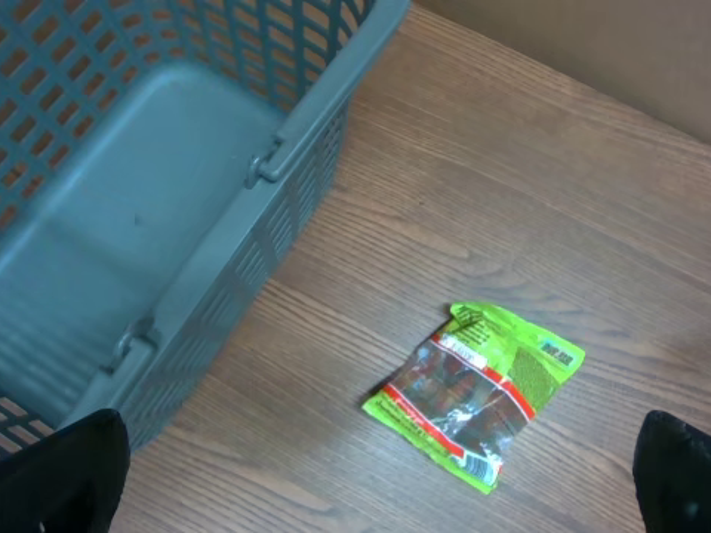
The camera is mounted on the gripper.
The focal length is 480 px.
Q1. the depth at pixel (252,412)?
A: 219.9 centimetres
B: 47.0 centimetres
C: 475.9 centimetres
D: 101.6 centimetres
A1. B: 47.0 centimetres

Q2. Depth of pixel (102,105) from the viewer?
A: 92.0 centimetres
B: 49.6 centimetres
A2. B: 49.6 centimetres

Q3. Find the distance between pixel (511,197) and the camera.
A: 33.6 centimetres
B: 52.4 centimetres
A3. B: 52.4 centimetres

Q4. Please report the distance between the lens and pixel (406,165).
A: 13.0 centimetres
B: 26.3 centimetres
C: 53.1 centimetres
A4. C: 53.1 centimetres

Q5. camera to pixel (411,27) distance pls
A: 57.3 centimetres
B: 97.0 centimetres
A5. A: 57.3 centimetres

Q6. So how far away from us is pixel (177,40) in this picture?
A: 49.7 centimetres
B: 31.0 centimetres
C: 19.4 centimetres
D: 79.6 centimetres
A6. A: 49.7 centimetres

Q7. Estimate depth: pixel (394,310).
A: 76.3 centimetres
B: 49.3 centimetres
A7. B: 49.3 centimetres

Q8. How far do you reckon pixel (252,412) is from pixel (411,27)?
A: 29.5 centimetres
B: 47.1 centimetres
A8. B: 47.1 centimetres

